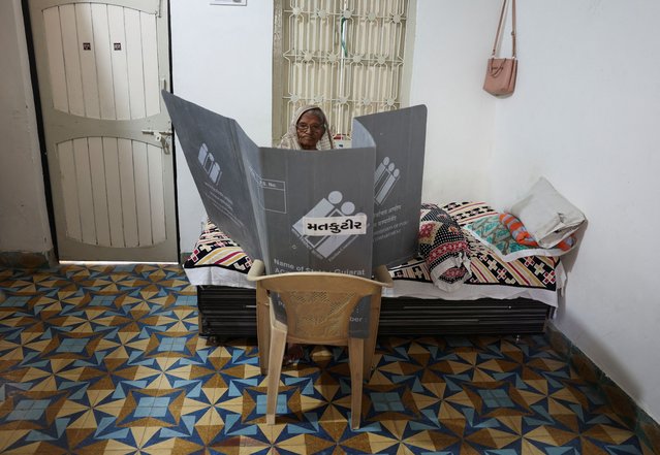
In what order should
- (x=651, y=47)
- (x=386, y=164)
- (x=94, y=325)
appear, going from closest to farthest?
(x=386, y=164)
(x=651, y=47)
(x=94, y=325)

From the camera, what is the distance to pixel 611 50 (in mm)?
2367

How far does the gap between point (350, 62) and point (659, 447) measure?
290 centimetres

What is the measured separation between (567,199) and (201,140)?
81.0 inches

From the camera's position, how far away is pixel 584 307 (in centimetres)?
259

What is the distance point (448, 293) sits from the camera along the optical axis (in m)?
2.63

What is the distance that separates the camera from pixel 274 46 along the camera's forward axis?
3422mm

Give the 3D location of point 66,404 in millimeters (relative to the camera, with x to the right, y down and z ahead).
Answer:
(-1188, 801, 2168)

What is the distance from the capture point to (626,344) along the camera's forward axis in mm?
2262

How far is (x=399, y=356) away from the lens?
8.76ft

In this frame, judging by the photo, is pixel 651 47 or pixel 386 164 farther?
pixel 651 47

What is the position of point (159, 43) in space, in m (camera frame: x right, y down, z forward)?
(-1.18, -1.27, 3.32)

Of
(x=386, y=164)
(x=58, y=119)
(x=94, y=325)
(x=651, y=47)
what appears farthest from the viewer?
(x=58, y=119)

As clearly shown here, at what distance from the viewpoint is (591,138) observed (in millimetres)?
2520

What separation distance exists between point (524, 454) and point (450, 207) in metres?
1.89

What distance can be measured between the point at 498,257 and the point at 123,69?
9.15 ft

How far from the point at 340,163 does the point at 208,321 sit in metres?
1.50

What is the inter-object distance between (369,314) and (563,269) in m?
1.42

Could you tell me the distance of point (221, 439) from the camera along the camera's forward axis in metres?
2.01

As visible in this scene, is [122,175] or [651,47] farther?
[122,175]

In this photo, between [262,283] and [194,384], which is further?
[194,384]

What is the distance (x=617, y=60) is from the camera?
2334mm

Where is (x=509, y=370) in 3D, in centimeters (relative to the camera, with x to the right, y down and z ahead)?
(97, 77, 258)
